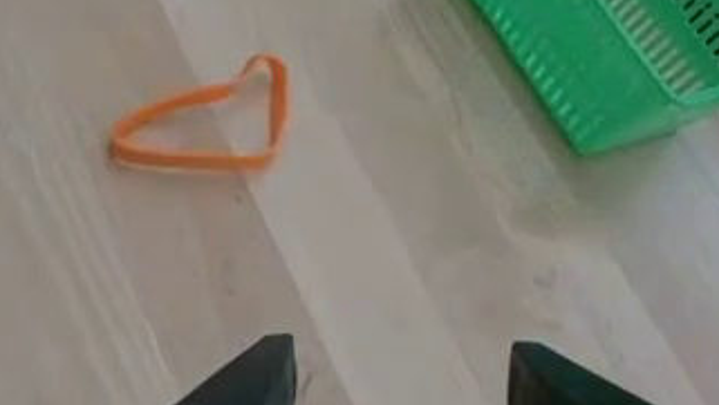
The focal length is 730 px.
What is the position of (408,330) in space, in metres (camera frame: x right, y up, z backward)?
(0.016, -0.042, -0.238)

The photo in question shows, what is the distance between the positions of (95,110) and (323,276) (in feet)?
0.30

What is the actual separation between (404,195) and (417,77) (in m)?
0.07

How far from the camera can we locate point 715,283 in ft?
1.05

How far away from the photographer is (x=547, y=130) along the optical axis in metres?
0.33

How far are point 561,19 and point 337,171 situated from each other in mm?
122

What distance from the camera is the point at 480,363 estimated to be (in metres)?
0.24

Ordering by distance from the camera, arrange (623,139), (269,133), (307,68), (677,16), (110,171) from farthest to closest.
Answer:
1. (677,16)
2. (623,139)
3. (307,68)
4. (269,133)
5. (110,171)

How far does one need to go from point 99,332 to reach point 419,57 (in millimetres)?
185

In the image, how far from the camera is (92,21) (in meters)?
0.25

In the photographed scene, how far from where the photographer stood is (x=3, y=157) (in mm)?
210

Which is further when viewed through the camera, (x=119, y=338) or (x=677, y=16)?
(x=677, y=16)

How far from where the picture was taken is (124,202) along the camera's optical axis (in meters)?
0.22

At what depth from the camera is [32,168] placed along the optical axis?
0.21 meters

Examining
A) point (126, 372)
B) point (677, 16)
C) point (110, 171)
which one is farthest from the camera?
point (677, 16)

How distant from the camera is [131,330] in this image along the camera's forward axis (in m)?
0.20

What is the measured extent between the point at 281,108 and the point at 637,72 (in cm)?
13.8

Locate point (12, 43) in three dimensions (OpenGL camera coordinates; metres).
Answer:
(-0.112, 0.051, -0.232)

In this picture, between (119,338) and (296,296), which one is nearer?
(119,338)

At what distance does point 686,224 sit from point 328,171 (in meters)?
0.18

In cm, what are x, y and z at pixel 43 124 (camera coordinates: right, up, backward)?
(-9.7, 2.4, -22.2)

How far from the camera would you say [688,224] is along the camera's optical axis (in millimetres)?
337

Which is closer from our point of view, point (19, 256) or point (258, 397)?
point (258, 397)
